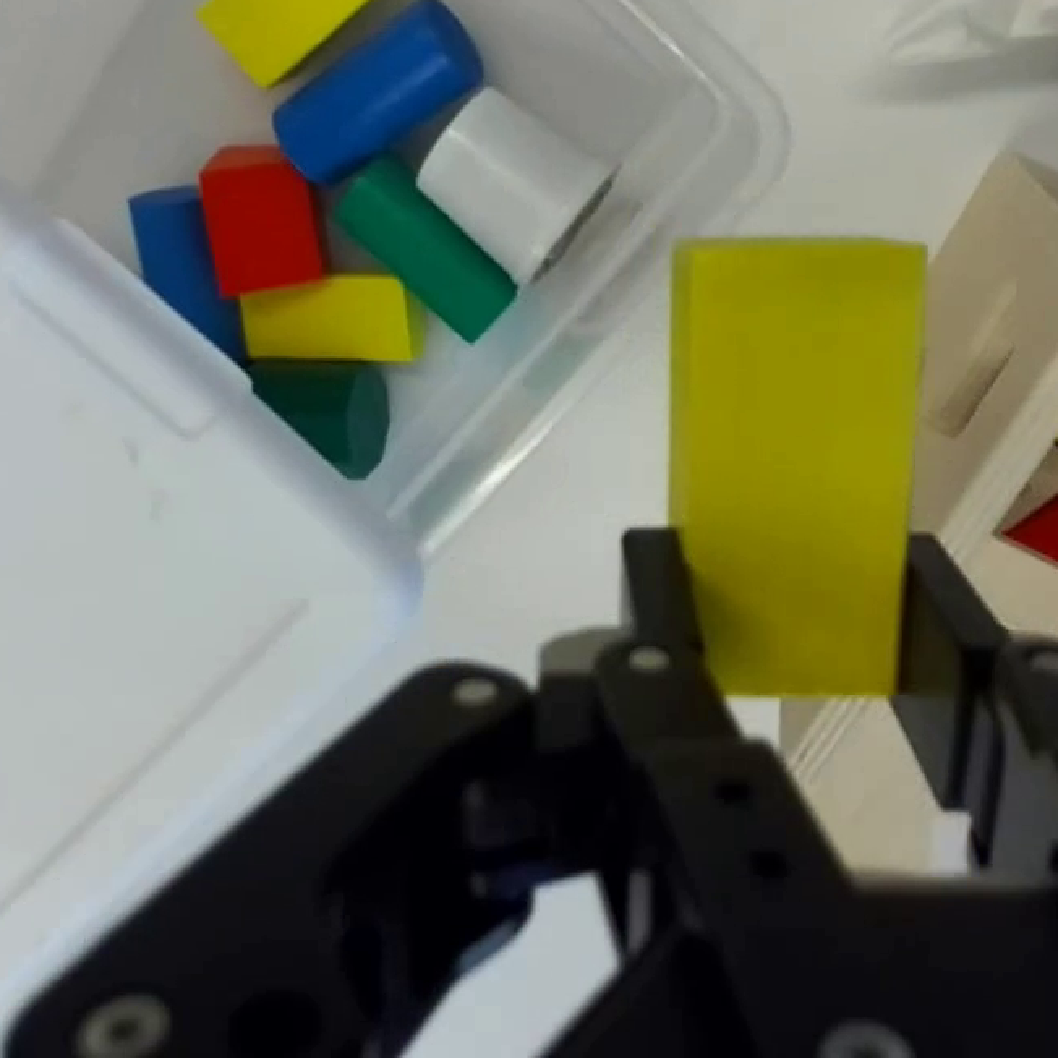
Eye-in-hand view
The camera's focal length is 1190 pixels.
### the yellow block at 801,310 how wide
Close to 3.1 cm.

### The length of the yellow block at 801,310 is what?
I'd say 5.9 cm.

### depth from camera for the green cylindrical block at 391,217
Maybe 38.0 cm.

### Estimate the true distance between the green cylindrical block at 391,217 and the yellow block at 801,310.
Roughly 25.3 cm.

